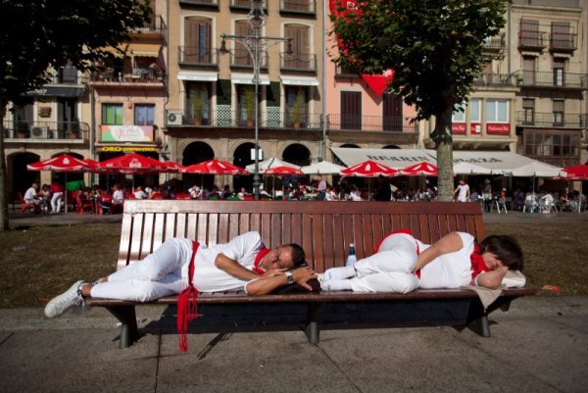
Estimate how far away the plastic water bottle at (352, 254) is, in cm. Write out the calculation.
Opposite edges: (352, 243), (348, 265)
Real size ≈ 21.4 cm
Size in pixels = sqrt((352 - 348)^2 + (265 - 243)^2) = 22 px
Focal length ≈ 460 px
Depth = focal length * real size / size in pixels = 460 * 21.4 / 22 = 447.5 cm
